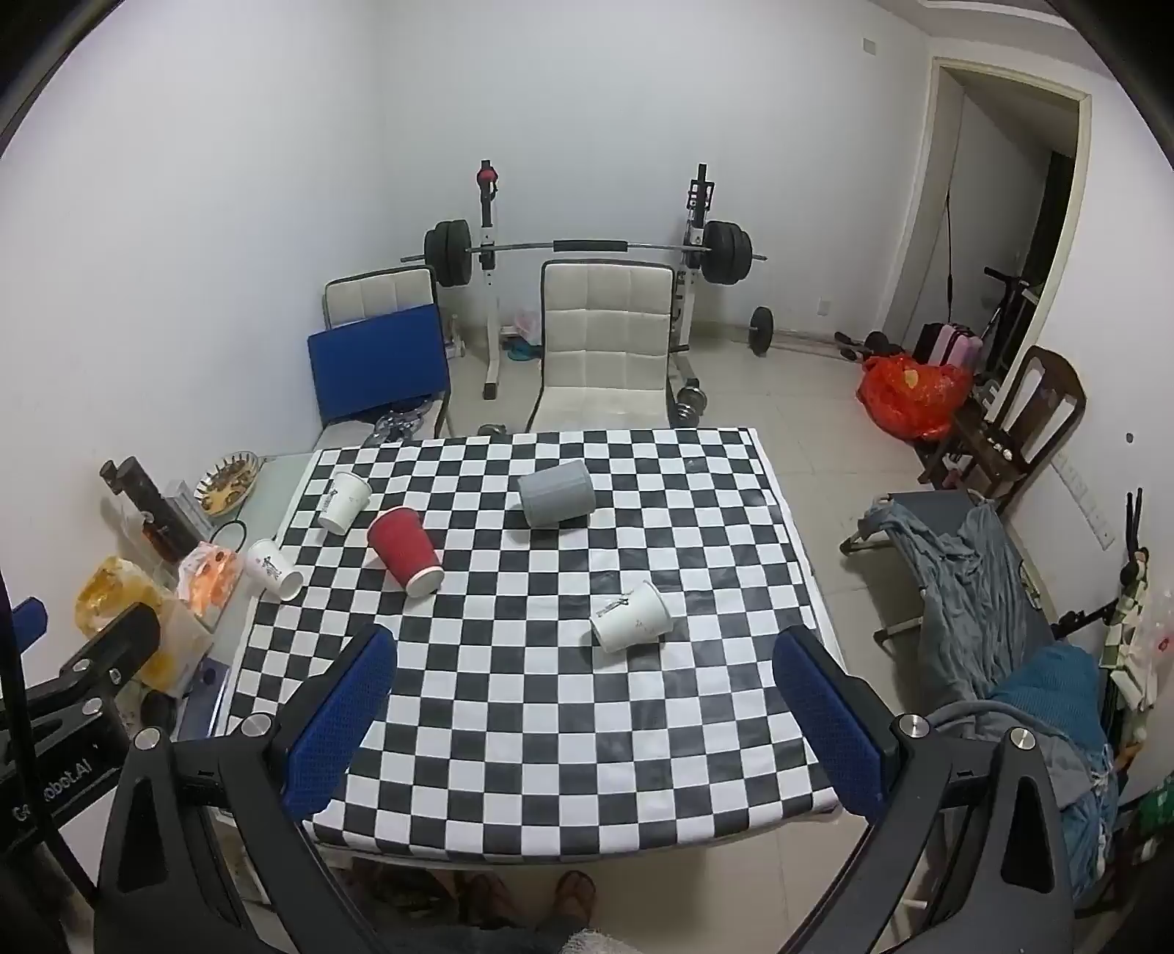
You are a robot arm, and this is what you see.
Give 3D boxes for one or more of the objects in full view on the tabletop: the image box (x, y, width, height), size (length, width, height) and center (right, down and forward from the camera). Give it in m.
white paper cup: [590, 581, 83, 71], [0.090, 0.061, 0.070], [0.054, 0.190, 0.549] m
red paper cup: [368, 506, 76, 92], [0.106, 0.079, 0.085], [-0.256, 0.114, 0.605] m
gray cup: [518, 459, 78, 69], [0.105, 0.058, 0.082], [-0.046, 0.037, 0.686] m

